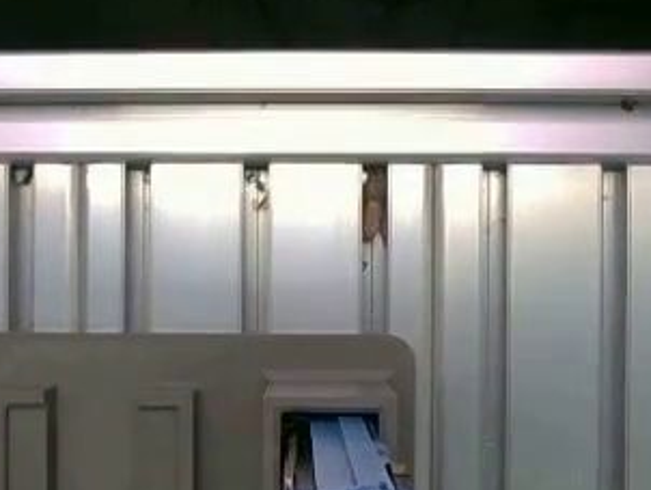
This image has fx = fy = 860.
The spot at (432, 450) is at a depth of 11.3 in.
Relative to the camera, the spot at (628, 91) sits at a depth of 11.4 in.
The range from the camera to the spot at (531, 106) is 11.5 in.
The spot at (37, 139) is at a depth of 11.4 in.
